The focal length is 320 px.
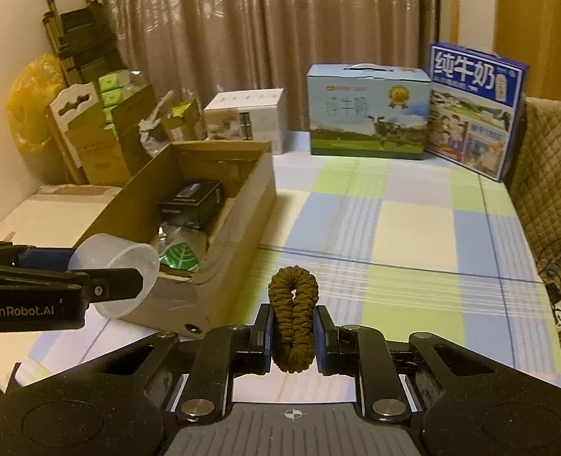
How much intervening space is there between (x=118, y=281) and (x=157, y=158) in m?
0.47

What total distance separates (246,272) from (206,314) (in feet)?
0.48

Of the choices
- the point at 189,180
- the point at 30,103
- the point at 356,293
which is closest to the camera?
the point at 356,293

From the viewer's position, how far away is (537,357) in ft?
1.05

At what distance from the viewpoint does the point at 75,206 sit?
1262mm

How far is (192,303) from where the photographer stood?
1.173 ft

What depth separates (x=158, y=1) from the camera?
4.726 feet

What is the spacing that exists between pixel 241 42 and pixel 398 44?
81.9 centimetres

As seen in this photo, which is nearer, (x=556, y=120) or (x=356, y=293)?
(x=356, y=293)

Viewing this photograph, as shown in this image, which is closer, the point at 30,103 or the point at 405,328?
the point at 405,328

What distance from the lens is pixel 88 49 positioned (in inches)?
59.47

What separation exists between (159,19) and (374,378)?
2058 mm

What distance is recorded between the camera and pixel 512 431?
1.56 inches

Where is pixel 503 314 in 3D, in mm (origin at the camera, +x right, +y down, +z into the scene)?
(329, 127, 388)

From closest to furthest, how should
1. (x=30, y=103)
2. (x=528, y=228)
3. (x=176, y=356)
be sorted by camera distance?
(x=176, y=356), (x=528, y=228), (x=30, y=103)

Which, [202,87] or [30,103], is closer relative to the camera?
[30,103]

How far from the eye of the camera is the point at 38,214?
49.82 inches

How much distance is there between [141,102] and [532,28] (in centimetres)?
151.5

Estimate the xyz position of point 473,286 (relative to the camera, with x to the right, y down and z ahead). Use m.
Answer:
(0.300, 0.090, 0.438)

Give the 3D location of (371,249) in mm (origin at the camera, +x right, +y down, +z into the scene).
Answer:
(150, 36, 525)

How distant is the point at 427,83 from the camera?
1.983 ft

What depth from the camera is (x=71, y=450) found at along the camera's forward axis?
0.122 feet

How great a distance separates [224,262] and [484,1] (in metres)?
0.88
